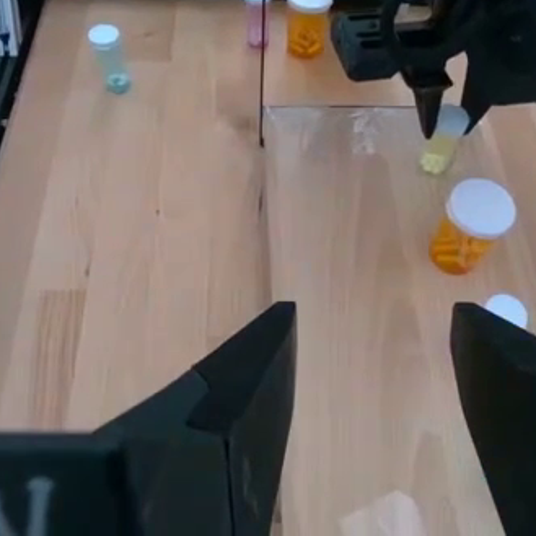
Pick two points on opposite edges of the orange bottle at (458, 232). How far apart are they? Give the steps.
Actual size ≈ 7.3 cm
Edges: (433, 260), (500, 187)
Apparent size = √((500 - 433)² + (260 - 187)²) = 99 px
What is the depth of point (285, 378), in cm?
9.1
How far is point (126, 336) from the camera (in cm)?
39.7
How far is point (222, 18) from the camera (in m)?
0.595
